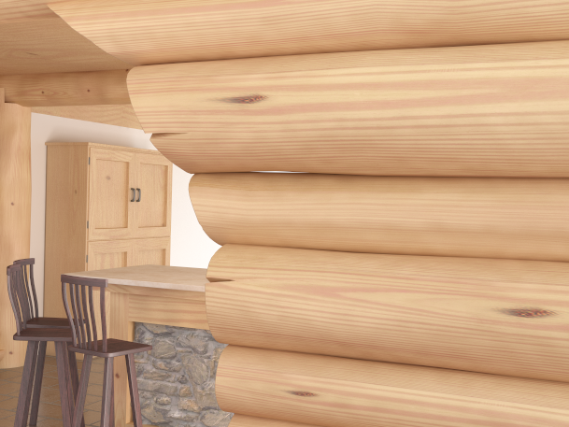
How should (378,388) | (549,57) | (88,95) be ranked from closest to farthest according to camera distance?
1. (549,57)
2. (378,388)
3. (88,95)

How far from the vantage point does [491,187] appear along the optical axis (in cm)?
331

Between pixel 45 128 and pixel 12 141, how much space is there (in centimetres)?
78

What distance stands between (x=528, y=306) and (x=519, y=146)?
589mm

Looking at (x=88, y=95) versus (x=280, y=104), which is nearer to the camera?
(x=280, y=104)

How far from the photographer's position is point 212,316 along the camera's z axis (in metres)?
3.63

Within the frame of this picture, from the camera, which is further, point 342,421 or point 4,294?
point 4,294

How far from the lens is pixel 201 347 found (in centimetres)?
561

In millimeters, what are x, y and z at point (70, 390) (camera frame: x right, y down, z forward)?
(-1540, 1273, 5848)

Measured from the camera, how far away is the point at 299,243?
3628mm

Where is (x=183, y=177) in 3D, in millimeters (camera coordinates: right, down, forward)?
(-1476, -519, 12055)

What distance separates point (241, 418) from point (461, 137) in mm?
1551

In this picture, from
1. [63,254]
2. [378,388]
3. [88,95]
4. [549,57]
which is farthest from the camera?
[63,254]

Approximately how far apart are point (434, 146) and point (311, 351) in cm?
102

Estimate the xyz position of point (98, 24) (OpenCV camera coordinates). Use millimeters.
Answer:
(-885, -899, 3911)

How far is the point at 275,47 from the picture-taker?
364 centimetres

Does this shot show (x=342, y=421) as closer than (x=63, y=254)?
Yes

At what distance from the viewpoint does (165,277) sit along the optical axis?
19.2ft

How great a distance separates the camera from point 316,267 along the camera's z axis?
3470 millimetres

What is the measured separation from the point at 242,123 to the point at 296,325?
88 cm

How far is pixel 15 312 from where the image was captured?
5.52 m

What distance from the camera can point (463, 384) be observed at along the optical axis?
326cm

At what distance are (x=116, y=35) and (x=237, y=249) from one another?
1.18 meters
